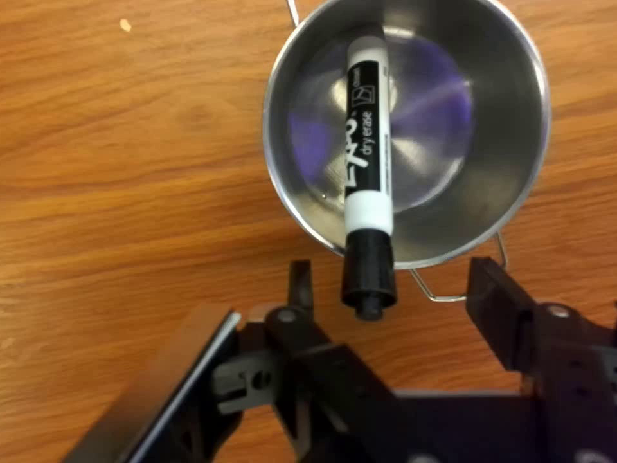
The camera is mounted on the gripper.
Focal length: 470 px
Can I get the width of the marker?
(1) 3.3 centimetres
(2) 1.6 centimetres
(3) 6.9 centimetres
2
What is the distance between the camera and the marker?
(1) 16.8 centimetres
(2) 29.5 centimetres
1
Depth estimate for the grey metal cup, please.
(1) 29.1 centimetres
(2) 17.6 centimetres
(3) 79.6 centimetres
(4) 48.1 centimetres
2
